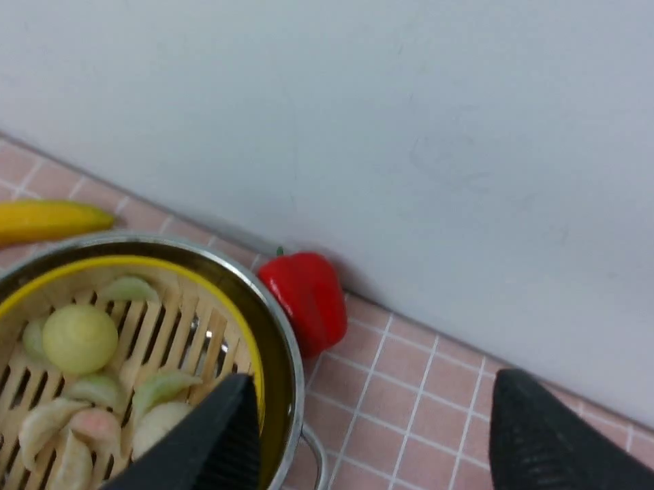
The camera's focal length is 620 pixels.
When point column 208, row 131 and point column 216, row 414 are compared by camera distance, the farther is point column 208, row 131.
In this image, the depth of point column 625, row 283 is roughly 41.5 centimetres.
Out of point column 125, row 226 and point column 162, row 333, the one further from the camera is point column 125, row 226.
